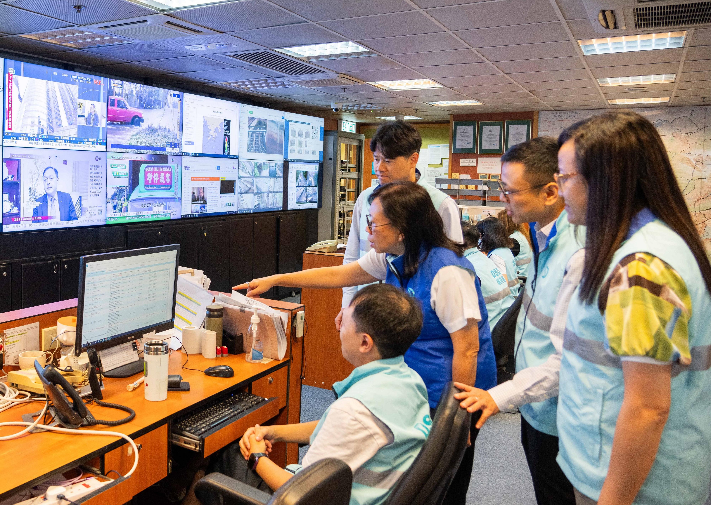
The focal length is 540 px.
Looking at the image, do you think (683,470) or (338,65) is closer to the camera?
(683,470)

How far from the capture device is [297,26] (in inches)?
148

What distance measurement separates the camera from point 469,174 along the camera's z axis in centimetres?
824

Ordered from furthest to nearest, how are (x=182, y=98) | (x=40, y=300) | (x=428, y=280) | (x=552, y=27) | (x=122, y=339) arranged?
(x=182, y=98) → (x=40, y=300) → (x=552, y=27) → (x=122, y=339) → (x=428, y=280)

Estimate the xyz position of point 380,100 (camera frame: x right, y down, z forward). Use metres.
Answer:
(0.33, -1.97, 7.02)

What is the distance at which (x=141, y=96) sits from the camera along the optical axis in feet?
16.4

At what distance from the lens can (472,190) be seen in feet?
25.8

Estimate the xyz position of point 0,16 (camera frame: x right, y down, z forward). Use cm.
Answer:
(-242, -161, 369)

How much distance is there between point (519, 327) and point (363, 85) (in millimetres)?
4809

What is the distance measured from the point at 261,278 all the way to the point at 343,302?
0.54 m

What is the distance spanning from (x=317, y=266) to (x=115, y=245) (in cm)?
216

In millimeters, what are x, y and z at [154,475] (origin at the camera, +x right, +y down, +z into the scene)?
(-599, 666, 1614)

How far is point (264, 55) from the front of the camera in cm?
462

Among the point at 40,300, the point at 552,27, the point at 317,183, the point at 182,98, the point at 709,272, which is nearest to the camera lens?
the point at 709,272

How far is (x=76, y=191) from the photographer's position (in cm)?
448

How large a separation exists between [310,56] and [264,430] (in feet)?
12.6

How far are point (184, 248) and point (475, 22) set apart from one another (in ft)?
11.7

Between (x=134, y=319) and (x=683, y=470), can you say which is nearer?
(x=683, y=470)

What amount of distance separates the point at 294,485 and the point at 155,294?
1.34m

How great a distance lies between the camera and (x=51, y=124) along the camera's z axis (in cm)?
424

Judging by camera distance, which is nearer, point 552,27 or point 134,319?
point 134,319

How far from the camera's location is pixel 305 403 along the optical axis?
354cm

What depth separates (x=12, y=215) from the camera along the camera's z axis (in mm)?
4055
